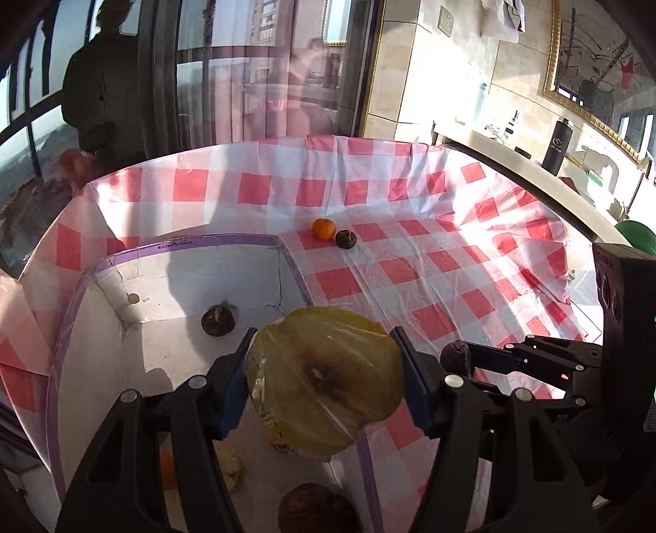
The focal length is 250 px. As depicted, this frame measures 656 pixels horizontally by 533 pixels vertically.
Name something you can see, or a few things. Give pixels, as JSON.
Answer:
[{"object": "brown round fruit", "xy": [316, 509]}]

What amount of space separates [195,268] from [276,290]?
106mm

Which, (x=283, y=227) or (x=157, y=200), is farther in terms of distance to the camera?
(x=283, y=227)

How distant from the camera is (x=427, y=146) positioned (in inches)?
20.17

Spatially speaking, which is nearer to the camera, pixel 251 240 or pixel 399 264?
pixel 251 240

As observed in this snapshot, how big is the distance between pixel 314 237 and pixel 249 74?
0.480 metres

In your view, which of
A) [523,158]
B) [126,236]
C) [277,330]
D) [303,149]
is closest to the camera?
[277,330]

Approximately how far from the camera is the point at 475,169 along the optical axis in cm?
52.4

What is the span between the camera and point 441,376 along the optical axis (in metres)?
0.078

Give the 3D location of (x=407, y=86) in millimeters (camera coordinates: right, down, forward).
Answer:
(206, -472, 499)

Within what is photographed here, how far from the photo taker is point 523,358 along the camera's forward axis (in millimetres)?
132

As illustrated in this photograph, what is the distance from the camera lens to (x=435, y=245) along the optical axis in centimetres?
49.6

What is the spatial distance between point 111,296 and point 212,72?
0.543 metres

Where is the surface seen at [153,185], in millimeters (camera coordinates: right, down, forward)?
(-271, -133, 312)

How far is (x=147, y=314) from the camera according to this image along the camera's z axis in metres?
0.279

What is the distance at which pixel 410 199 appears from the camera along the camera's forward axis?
1.879 ft

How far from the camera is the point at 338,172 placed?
1.532 feet

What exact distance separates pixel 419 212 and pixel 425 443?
0.499 m
